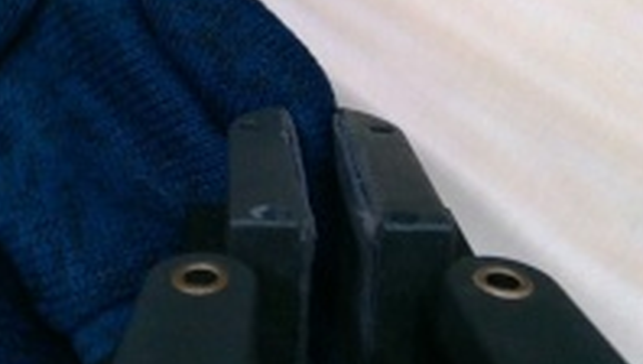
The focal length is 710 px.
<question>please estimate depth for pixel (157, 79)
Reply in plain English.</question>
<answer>Pixel (157, 79) appears at a camera distance of 9.9 centimeters.</answer>
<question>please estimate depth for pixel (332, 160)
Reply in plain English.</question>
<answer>Pixel (332, 160) appears at a camera distance of 9.8 centimeters.</answer>
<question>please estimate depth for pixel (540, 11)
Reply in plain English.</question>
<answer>Pixel (540, 11) appears at a camera distance of 21.8 centimeters.</answer>
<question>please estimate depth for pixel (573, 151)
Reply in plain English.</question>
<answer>Pixel (573, 151) appears at a camera distance of 20.1 centimeters.</answer>
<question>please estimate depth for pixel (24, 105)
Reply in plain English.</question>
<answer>Pixel (24, 105) appears at a camera distance of 10.1 centimeters.</answer>
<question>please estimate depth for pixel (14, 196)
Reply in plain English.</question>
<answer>Pixel (14, 196) appears at a camera distance of 9.2 centimeters.</answer>
